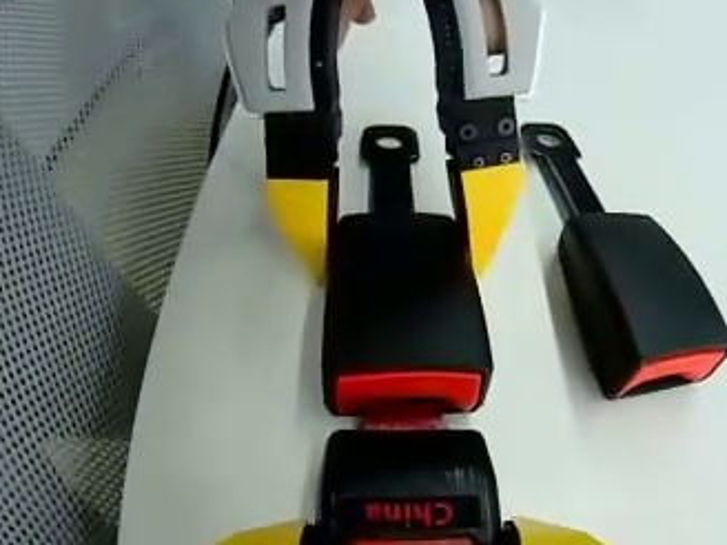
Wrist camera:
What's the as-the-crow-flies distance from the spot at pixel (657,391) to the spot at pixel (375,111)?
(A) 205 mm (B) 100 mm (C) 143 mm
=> (A) 205 mm
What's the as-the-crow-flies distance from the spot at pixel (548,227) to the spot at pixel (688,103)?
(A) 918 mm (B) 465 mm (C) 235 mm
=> (C) 235 mm
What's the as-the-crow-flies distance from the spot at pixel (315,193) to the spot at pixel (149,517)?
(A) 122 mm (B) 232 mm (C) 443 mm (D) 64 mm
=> (A) 122 mm
